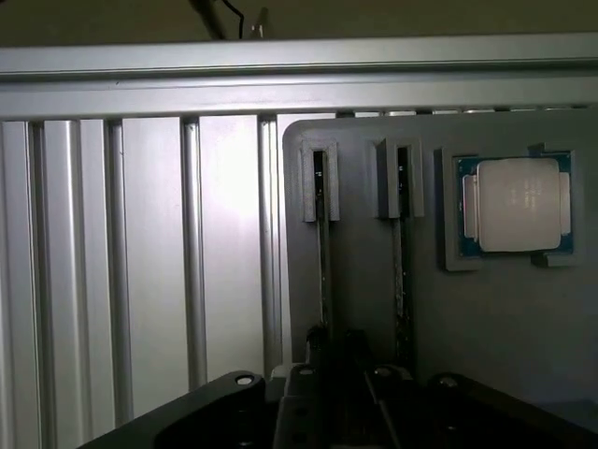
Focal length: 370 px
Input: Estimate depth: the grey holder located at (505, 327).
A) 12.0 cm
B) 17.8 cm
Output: B
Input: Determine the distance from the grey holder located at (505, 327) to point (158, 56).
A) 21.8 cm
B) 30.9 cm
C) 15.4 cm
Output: A
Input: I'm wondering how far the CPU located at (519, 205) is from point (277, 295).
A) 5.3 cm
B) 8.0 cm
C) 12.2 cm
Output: C
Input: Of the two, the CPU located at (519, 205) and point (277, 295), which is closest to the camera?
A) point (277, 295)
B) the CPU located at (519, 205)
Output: B
